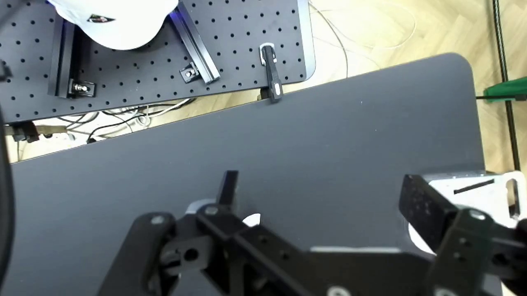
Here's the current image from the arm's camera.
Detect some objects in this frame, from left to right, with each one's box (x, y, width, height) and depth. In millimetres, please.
1. black clamp handle: [0, 60, 12, 22], 518 mm
2. white cap: [49, 0, 130, 50], 452 mm
3. white cable: [134, 105, 18, 24], 1201 mm
4. black clamp handle: [259, 43, 24, 60], 579 mm
5. green plastic object: [483, 77, 44, 25], 1477 mm

